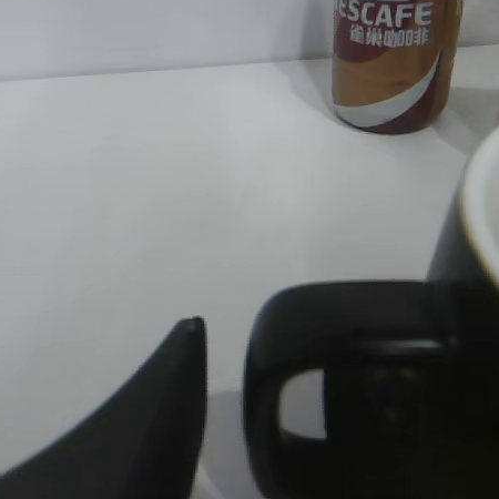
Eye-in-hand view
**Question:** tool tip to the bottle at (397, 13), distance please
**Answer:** 16.9 cm

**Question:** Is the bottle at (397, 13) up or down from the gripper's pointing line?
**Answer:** up

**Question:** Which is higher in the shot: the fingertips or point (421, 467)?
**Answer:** the fingertips

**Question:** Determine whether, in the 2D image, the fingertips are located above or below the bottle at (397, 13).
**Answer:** below

